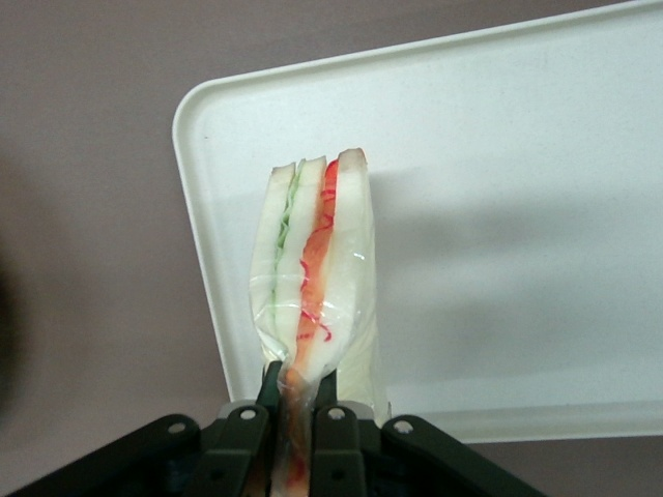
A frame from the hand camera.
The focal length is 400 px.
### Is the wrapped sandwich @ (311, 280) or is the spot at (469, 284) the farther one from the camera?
The spot at (469, 284) is more distant.

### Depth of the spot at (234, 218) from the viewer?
Somewhere near 27.7 cm.

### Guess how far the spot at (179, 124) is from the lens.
25.7 cm, roughly.

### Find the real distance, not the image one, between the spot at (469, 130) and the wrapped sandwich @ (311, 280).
They're about 15.6 cm apart.

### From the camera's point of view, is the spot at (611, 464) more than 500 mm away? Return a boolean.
false

